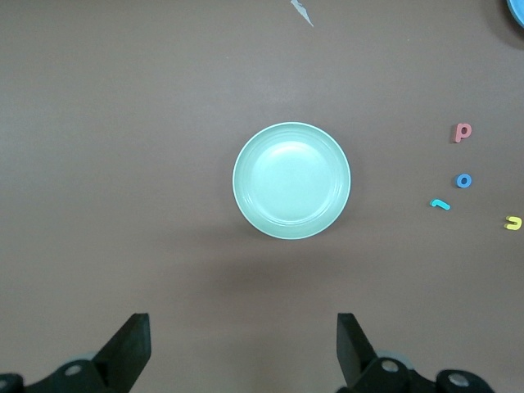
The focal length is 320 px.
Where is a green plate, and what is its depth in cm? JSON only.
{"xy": [291, 175], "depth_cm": 55.0}
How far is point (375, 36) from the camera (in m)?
0.520
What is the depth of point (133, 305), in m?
0.592
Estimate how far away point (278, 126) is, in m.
0.524
